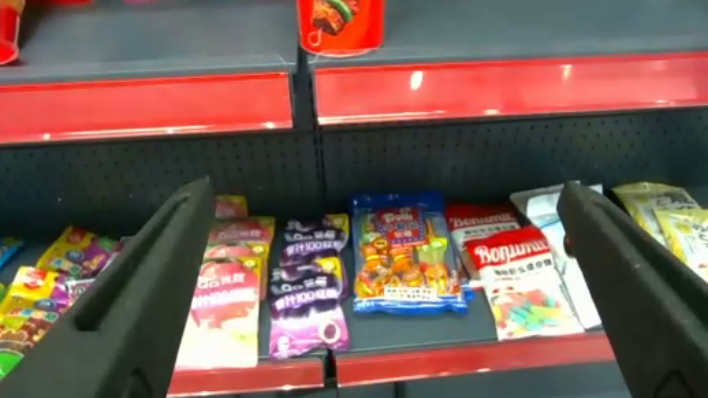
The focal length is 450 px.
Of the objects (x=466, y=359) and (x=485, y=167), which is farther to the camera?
(x=485, y=167)

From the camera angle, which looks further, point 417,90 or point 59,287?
point 59,287

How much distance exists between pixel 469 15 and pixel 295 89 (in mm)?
173

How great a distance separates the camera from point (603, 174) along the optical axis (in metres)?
0.809

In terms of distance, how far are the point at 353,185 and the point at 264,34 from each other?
42.6cm

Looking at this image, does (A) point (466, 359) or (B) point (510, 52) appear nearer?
(B) point (510, 52)

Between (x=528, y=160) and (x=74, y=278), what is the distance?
76.9cm

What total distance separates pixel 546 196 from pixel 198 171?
1.879ft

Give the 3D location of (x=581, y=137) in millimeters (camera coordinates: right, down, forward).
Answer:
(391, -105, 751)

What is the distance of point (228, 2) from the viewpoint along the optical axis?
0.439 m

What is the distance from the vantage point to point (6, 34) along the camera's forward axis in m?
0.343

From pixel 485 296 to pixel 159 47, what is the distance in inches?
20.68

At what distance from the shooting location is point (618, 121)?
2.428 ft

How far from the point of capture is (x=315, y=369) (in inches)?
22.67

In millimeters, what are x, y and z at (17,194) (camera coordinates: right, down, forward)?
(-556, -6, 726)

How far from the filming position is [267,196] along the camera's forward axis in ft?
2.511

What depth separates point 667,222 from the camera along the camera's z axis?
72.8cm

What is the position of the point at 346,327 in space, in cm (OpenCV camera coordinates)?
(-0.9, 18.1, 60.7)

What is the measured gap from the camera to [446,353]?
58.8cm

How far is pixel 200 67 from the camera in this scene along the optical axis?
30.9cm

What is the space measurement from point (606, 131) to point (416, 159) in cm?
33.1

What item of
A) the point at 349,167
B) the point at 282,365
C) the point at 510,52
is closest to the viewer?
the point at 510,52

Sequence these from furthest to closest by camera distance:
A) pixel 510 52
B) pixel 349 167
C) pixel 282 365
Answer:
pixel 349 167, pixel 282 365, pixel 510 52
